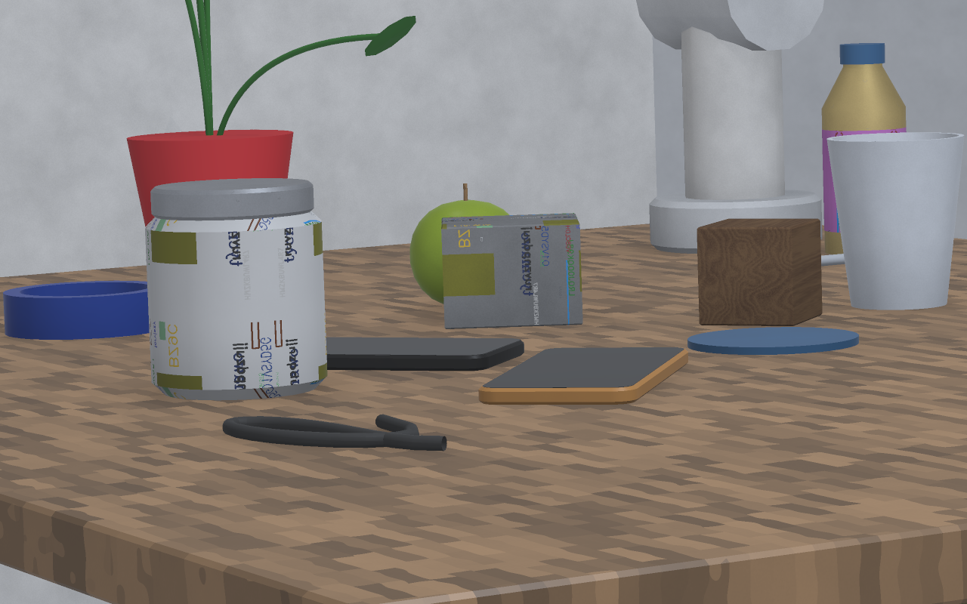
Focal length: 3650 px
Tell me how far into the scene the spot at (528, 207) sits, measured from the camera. About 2.82 m.
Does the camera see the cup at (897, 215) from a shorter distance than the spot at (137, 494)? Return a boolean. False
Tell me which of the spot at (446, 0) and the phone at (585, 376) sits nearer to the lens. The phone at (585, 376).
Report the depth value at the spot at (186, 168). About 2.31 m.
